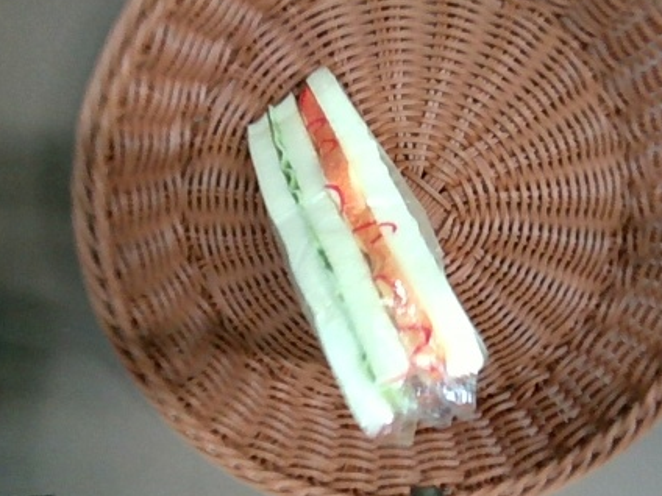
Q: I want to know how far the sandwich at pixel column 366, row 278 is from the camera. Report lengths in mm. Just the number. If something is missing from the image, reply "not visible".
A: 217
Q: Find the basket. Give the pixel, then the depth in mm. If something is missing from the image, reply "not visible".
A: column 570, row 92, 290 millimeters
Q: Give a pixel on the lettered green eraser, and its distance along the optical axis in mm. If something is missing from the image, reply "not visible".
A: not visible
